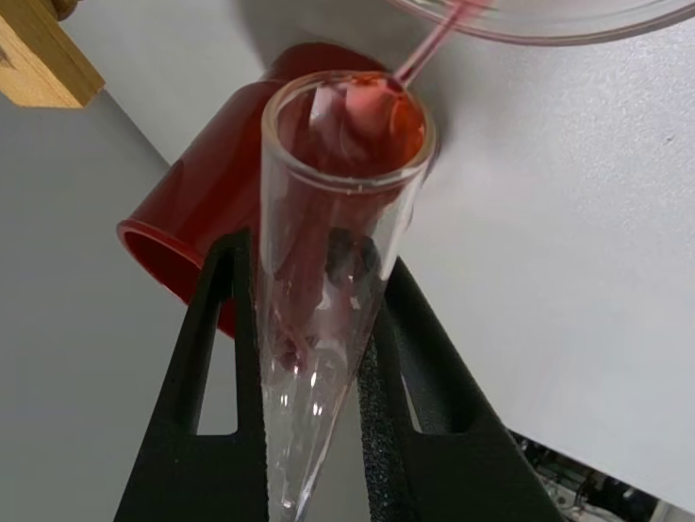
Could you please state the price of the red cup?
It cannot be determined from the photo.
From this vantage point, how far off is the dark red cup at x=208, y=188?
17.7 centimetres
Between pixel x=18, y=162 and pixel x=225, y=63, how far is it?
15.9 centimetres
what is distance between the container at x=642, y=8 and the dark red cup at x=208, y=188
11.7 centimetres
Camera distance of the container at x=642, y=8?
9.9 centimetres
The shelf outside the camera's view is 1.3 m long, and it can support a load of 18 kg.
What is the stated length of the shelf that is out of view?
1.3 m
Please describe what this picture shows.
A black gripper is positioned around a clear, tapered, glass-like vessel, with a red cup lying on its side on a white surface behind it, part of a transparent round object at the top and a piece of wood in the upper left corner.
